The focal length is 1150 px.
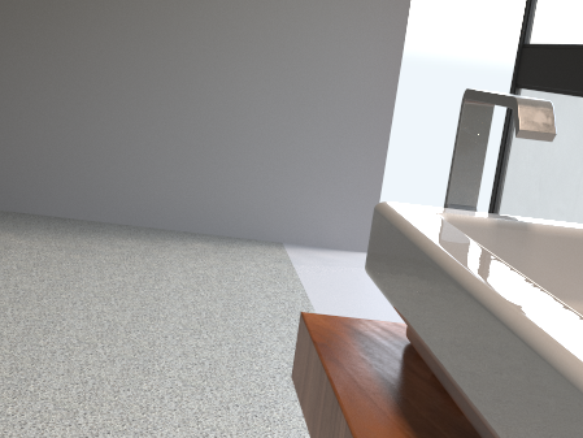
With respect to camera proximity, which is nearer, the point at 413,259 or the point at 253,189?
the point at 413,259

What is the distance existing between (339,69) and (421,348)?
16.6 ft

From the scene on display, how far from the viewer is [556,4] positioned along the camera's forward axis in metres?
4.48

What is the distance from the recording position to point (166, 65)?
241 inches

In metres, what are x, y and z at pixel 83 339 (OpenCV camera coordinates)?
(-0.69, 0.40, 3.78)

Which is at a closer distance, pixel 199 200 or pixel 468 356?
pixel 468 356

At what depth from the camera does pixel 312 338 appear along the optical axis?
4.14ft

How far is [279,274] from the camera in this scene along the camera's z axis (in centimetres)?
539

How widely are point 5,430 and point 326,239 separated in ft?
12.0

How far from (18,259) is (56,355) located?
1.47 meters

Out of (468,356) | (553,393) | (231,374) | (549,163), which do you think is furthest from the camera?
(549,163)

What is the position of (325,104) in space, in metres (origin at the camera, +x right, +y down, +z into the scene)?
(0.17, -0.60, 6.23)

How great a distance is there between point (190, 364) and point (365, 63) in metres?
2.93

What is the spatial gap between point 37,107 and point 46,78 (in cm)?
16

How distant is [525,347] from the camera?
0.74 metres

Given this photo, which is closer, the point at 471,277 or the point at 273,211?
the point at 471,277

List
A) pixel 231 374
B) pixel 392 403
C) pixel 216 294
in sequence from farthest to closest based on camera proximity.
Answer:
pixel 216 294, pixel 231 374, pixel 392 403

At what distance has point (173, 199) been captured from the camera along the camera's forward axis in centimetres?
623

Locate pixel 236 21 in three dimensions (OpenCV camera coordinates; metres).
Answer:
(-0.29, -1.03, 6.12)

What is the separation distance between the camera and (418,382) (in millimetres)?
1142

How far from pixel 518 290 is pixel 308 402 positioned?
0.41 metres

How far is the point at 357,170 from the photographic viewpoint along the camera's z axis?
629cm

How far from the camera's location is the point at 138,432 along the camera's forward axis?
296 cm
